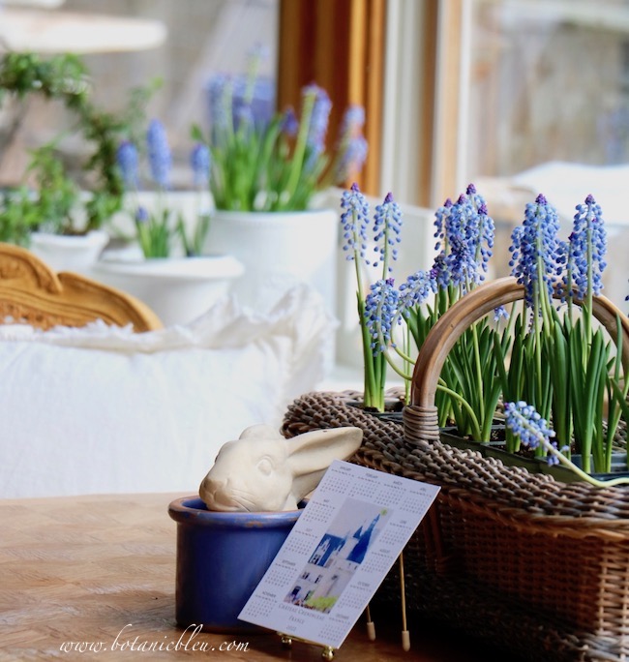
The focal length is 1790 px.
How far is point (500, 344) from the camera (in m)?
1.493
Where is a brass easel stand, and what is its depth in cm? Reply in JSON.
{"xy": [291, 639], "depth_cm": 140.1}
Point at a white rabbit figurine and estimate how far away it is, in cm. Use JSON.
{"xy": [274, 466], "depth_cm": 142.9}
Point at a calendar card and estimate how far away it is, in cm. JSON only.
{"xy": [339, 553], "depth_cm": 138.8}
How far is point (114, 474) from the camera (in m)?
2.107
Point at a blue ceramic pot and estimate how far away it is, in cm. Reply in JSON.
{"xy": [223, 561], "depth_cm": 140.5}
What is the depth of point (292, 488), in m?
1.458
